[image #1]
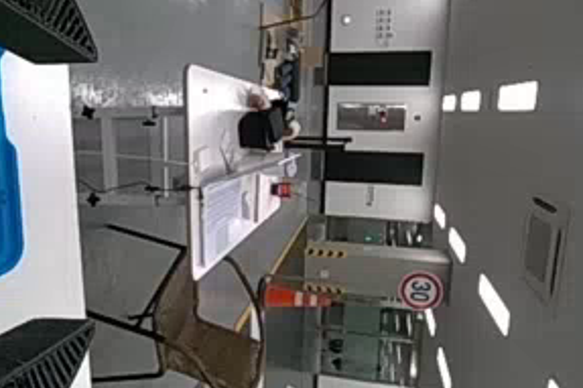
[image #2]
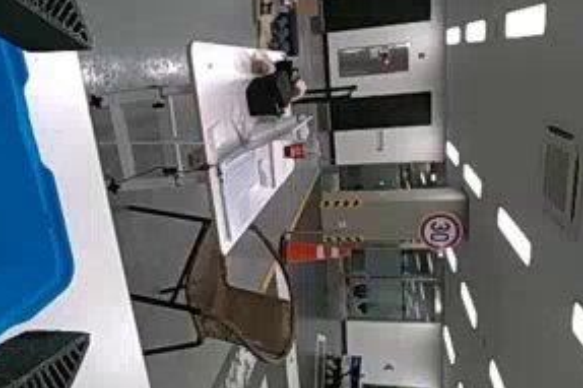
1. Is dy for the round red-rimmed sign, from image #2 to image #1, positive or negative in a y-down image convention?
positive
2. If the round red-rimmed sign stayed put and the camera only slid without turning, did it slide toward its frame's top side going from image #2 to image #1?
yes
